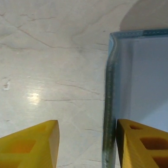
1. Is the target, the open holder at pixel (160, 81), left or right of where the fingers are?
Right
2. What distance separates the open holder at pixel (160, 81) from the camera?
0.145 m
